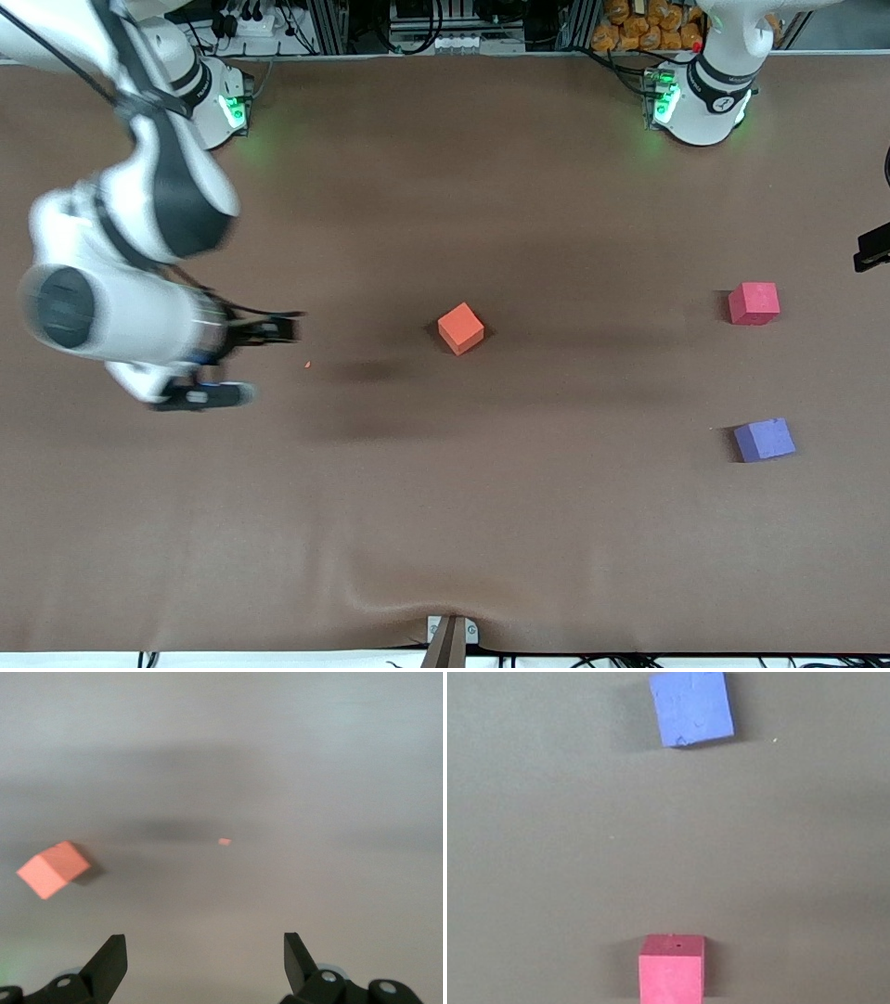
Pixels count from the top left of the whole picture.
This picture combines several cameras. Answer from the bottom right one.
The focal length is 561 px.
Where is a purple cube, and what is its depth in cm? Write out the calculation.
Location: (693, 706)
Opposite edges: (656, 713), (728, 699)
Size in pixels = √((728 − 656)² + (713 − 699)²) = 73 px
Real size ≈ 6.1 cm
Distance from the camera = focal length × real size / size in pixels = 561 × 6.1 / 73 = 46.9 cm
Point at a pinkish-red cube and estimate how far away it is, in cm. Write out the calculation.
Location: (672, 974)
Opposite edges: (639, 972), (704, 974)
Size in pixels = √((704 − 639)² + (974 − 972)²) = 65 px
Real size ≈ 6.2 cm
Distance from the camera = focal length × real size / size in pixels = 561 × 6.2 / 65 = 53.5 cm
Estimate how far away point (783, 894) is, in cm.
57.1
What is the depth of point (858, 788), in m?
0.540
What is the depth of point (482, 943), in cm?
58.7
